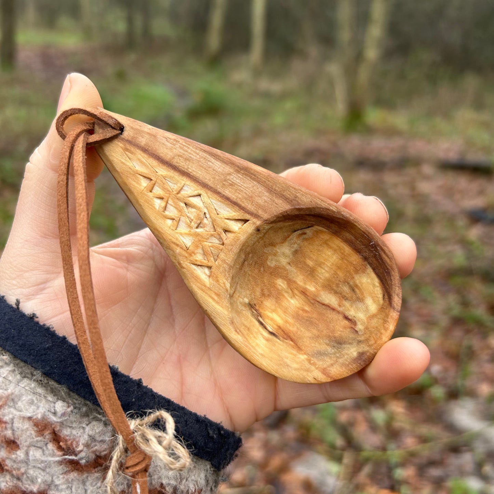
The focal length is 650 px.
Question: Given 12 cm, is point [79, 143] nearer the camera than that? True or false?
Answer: False

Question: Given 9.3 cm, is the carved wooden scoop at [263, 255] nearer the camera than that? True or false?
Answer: False

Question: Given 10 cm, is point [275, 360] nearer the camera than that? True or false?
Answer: False

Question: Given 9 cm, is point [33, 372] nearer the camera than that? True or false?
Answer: False

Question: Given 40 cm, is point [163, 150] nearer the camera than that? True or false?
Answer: True

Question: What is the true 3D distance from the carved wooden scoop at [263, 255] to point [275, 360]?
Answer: 3.8 cm

